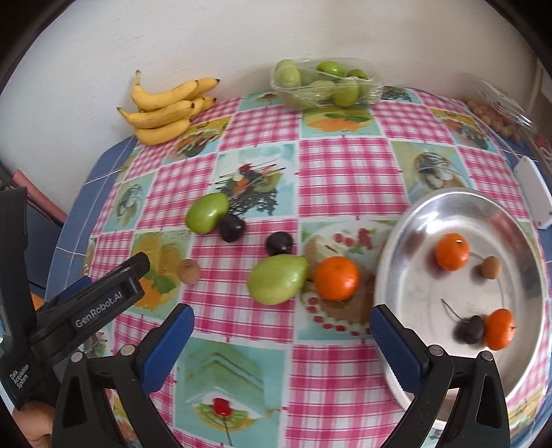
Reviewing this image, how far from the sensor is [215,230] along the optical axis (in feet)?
0.782

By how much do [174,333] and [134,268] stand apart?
89mm

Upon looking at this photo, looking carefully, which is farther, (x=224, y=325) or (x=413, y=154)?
(x=413, y=154)

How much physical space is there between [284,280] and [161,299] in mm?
157

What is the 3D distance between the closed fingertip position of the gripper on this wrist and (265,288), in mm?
38

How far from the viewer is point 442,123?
0.238 meters

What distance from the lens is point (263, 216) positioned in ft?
0.759

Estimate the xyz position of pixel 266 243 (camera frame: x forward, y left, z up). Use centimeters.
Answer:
(19.8, 1.2, 0.0)

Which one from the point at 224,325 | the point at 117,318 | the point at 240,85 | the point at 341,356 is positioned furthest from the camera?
the point at 240,85

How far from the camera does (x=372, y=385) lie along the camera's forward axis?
0.457ft

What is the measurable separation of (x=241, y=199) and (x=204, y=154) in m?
0.129

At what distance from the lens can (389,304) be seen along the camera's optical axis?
0.152 metres

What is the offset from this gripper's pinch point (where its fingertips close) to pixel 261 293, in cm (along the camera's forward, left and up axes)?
(3.6, 1.6, -0.4)

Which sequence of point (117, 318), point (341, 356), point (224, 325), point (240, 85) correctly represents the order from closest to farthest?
point (341, 356) < point (224, 325) < point (117, 318) < point (240, 85)

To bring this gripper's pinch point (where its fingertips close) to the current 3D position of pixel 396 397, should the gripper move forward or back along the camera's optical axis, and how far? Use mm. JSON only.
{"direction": "back", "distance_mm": 24}

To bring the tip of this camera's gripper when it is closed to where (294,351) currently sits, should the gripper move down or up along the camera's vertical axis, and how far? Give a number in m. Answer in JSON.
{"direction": "down", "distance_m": 0.058}

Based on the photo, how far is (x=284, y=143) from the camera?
0.895 feet

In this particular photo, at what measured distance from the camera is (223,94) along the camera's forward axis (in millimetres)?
375

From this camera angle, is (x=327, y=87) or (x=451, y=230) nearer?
(x=451, y=230)

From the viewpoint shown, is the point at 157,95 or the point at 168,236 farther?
the point at 157,95

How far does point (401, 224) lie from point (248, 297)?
154 millimetres

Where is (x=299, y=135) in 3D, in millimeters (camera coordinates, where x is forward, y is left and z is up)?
(273, -28, 152)

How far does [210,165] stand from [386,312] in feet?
0.958

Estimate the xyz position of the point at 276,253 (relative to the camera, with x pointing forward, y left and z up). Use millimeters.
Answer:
(192, 3, -10)

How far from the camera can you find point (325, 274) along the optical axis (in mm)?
162

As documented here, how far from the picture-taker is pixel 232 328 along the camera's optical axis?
0.187 meters

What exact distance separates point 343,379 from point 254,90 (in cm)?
51.2
